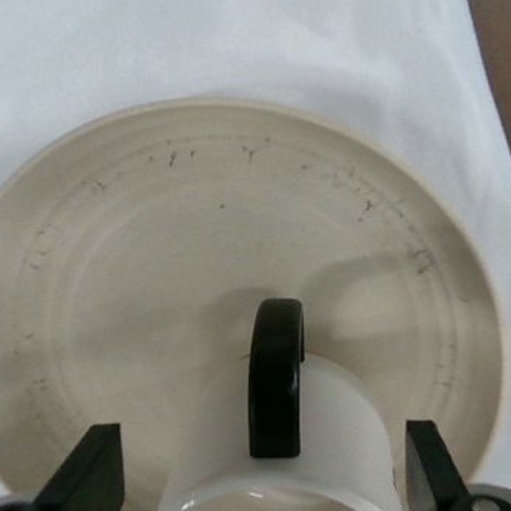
(1) Distance of the mug at (347, 446) from the lens?
Solution: Approx. 7.9 inches.
(2) How much up-down offset separates the plate at (116, 255) from the TCP's approach line in the tool frame?
Solution: Up: 1.5 inches.
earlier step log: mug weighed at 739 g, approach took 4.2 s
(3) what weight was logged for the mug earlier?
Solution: 739 g
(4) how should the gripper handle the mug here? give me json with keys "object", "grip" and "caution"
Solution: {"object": "mug", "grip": "close gently and evenly on it, keeping it upright", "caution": "don't squeeze too hard or knock it against the plate"}
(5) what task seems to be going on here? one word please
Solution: placing
(6) How far should I advance the hand so its fingertips are level with the plate at (116, 255)?
Solution: Approx. 3.4 inches.
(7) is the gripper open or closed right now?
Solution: open, fingers spread apart
